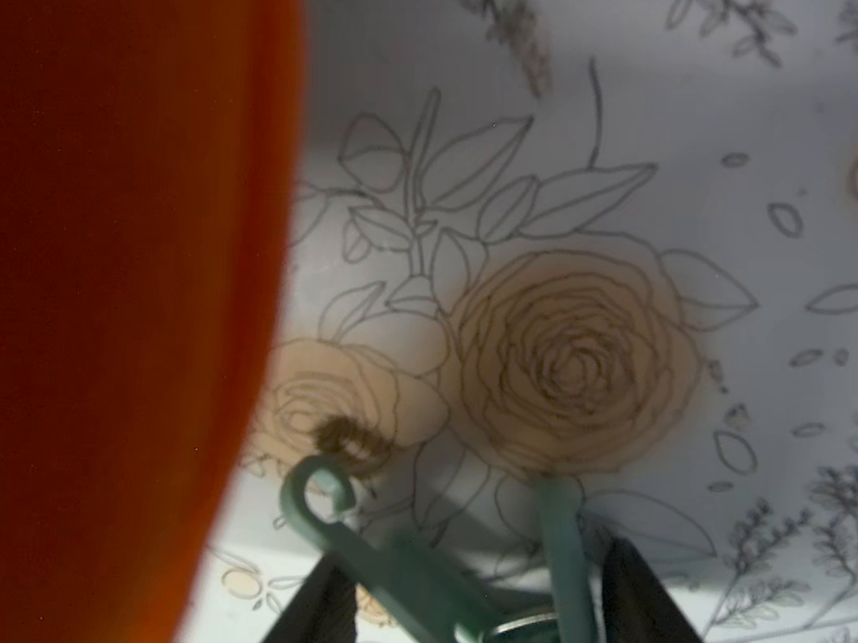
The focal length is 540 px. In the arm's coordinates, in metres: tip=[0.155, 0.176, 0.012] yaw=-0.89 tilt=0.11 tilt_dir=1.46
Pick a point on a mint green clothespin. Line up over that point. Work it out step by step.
Mint green clothespin: at (446, 597)
Where the gripper would land: (478, 554)
Gap right in the picture ≈ -0.006 m
Gap up in the picture ≈ -0.008 m
Picture right, in the arm's axes = (cos(yaw), sin(yaw)) = (cos(-0.89), sin(-0.89)) = (0.629, -0.777)
Picture up, in the arm's axes = (-sin(yaw), cos(yaw)) = (0.777, 0.629)
Move = gap right × picture right + gap up × picture up = -0.006 × (0.629, -0.777) + (-0.008) × (0.777, 0.629) = (-0.010, 0.000) m
Goal = tip + move = (0.155, 0.176) + (-0.010, 0.000) = (0.145, 0.176) m
Distance to move = √((-0.010)² + 0.000²) = 0.010 m
Lined up before moving (within 0.02 m)? 0.010 < 0.02, so yes
